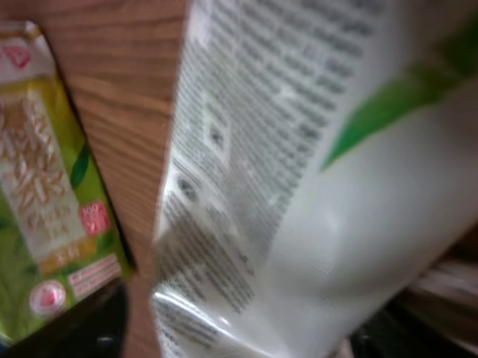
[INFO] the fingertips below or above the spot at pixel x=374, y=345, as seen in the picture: above
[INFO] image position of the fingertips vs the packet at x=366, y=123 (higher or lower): lower
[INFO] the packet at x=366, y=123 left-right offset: 2.7 cm right
